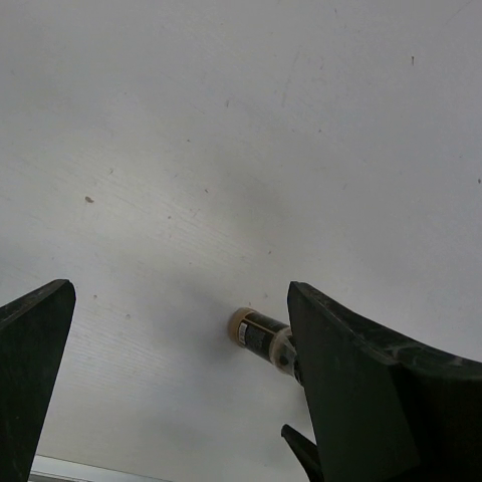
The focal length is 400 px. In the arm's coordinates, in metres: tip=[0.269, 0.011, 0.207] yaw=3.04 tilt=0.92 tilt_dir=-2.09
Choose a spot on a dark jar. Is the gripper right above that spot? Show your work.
Dark jar: pixel (260, 334)
Where the gripper would land: (78, 250)
Error right in the image: about 0.149 m
Error up in the image: about -0.077 m
Image right, in the arm's axes = (cos(yaw), sin(yaw)) = (cos(3.04), sin(3.04)) = (-0.995, 0.101)
Image up, in the arm's axes = (-sin(yaw), cos(yaw)) = (-0.101, -0.995)
Move = error right * image right + error up * image up = 0.149 * (-0.995, 0.101) + (-0.077) * (-0.101, -0.995) = (-0.140, 0.092) m
Goal = tip + move = (0.269, 0.011) + (-0.140, 0.092) = (0.129, 0.103) m
Distance to move = sqrt((-0.140)^2 + 0.092^2) = 0.168 m
Lined up (within 0.02 m)? 0.168 >= 0.02, so no
